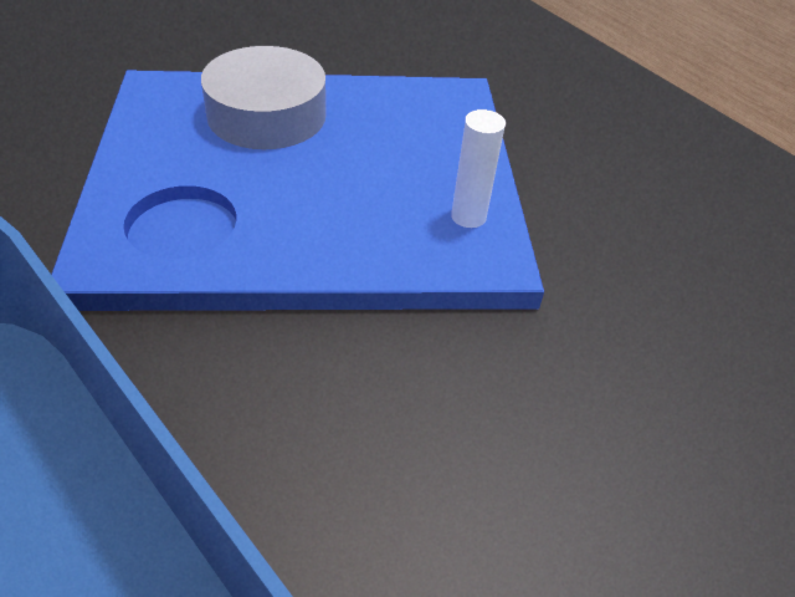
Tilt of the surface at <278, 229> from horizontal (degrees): 0
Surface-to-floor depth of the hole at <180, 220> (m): 0.006
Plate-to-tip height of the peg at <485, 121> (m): 0.037
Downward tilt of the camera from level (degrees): 47
